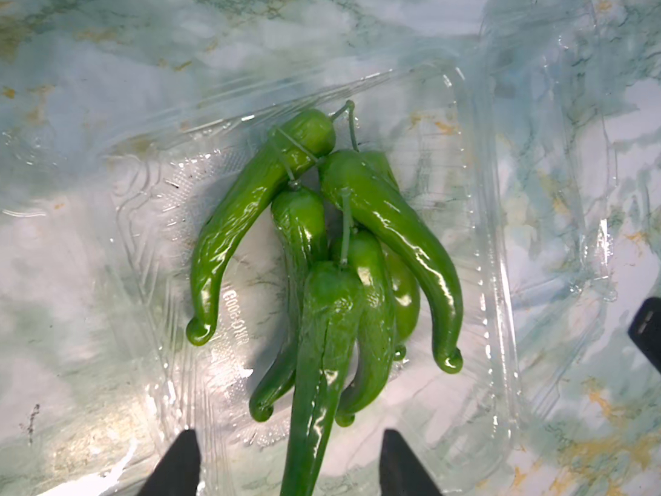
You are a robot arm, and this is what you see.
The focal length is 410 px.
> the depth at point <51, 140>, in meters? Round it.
0.13
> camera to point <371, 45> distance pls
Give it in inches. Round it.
7
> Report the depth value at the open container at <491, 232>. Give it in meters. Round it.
0.24
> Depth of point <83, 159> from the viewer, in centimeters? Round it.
14
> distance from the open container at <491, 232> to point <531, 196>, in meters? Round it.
0.03
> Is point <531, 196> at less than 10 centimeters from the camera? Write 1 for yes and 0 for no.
0
